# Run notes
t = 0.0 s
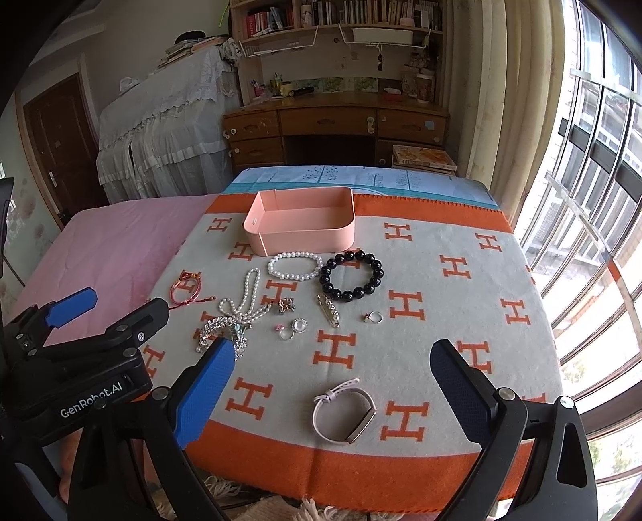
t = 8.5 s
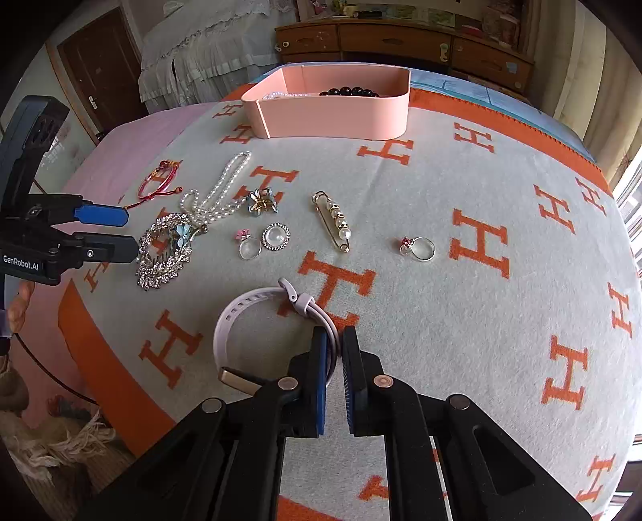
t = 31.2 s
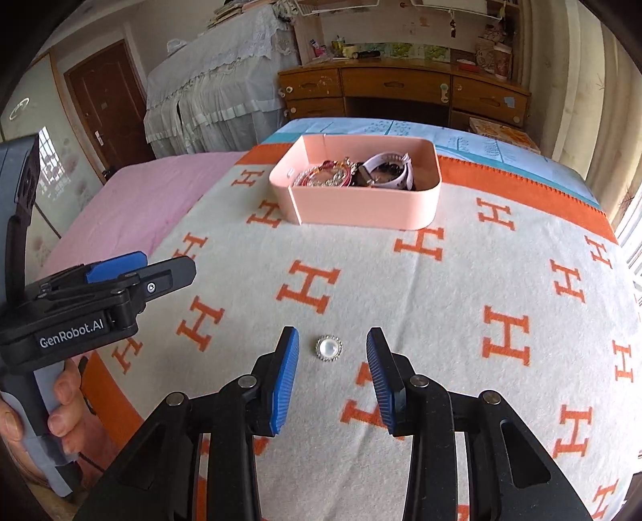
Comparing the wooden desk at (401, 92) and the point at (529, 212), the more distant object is the wooden desk at (401, 92).
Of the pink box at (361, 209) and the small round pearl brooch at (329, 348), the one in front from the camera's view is the small round pearl brooch.
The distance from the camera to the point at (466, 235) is 22 cm.
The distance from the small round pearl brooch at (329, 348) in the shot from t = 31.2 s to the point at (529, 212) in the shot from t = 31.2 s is 29 cm.
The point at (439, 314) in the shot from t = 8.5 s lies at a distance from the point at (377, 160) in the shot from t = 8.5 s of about 14 cm.
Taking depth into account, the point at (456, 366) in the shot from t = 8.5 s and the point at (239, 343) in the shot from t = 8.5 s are 12 cm apart.
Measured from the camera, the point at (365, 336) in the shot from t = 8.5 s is 13 cm away.
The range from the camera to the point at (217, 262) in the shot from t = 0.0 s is 39 cm.
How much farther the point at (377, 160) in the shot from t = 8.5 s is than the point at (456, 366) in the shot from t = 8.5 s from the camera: 8 cm.
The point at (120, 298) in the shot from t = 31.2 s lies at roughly 7 cm from the camera.
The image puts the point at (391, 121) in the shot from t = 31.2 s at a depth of 42 cm.
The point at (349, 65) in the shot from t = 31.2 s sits 80 cm from the camera.
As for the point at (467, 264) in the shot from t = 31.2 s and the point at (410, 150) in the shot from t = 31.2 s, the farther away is the point at (410, 150) in the shot from t = 31.2 s.
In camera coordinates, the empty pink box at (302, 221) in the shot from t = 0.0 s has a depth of 44 cm.
